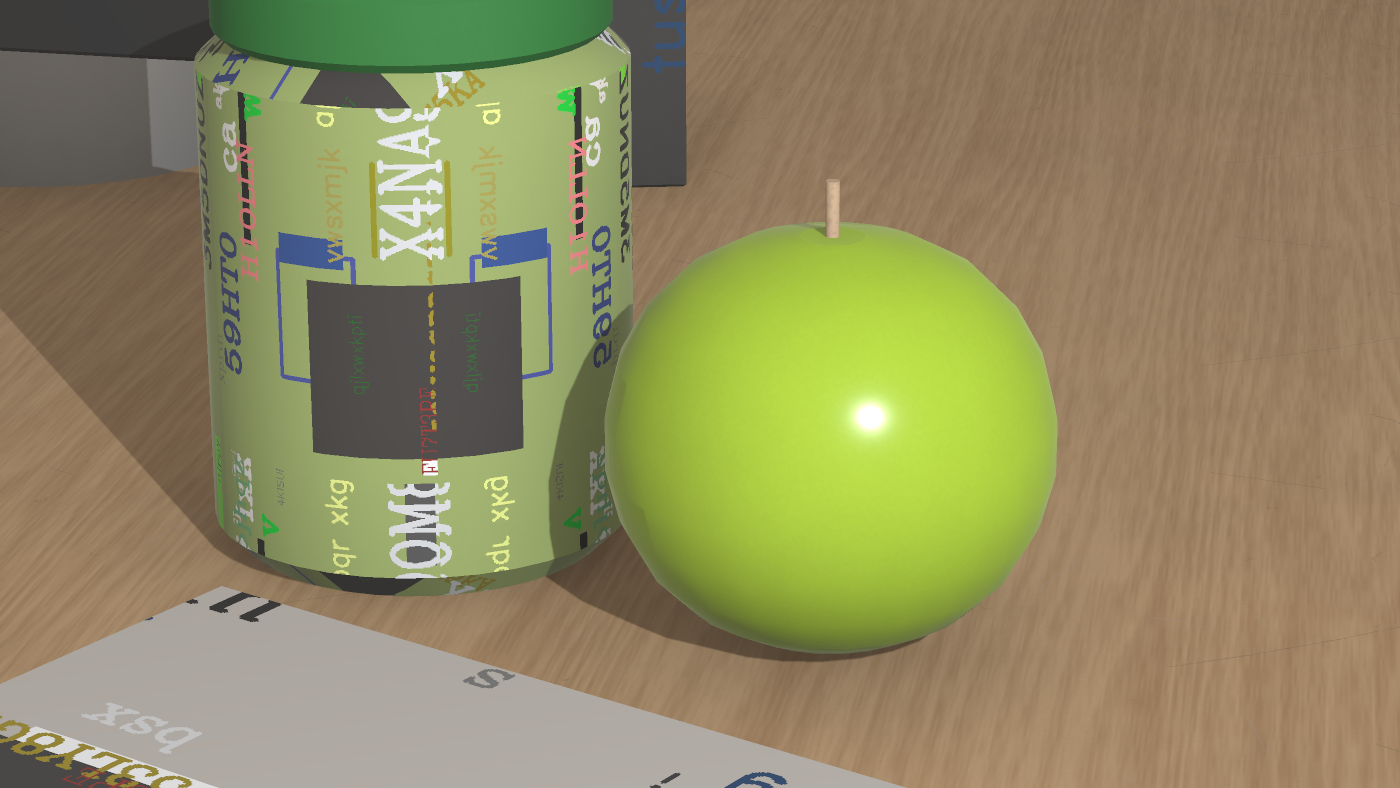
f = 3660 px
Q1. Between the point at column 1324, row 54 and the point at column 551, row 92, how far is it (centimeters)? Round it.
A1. 49 cm

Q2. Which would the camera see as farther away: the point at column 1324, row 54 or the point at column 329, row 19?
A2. the point at column 1324, row 54

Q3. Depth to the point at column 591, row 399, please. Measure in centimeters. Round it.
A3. 69 cm

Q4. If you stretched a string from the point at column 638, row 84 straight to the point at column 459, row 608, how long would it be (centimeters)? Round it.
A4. 29 cm

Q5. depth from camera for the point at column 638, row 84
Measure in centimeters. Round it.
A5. 95 cm

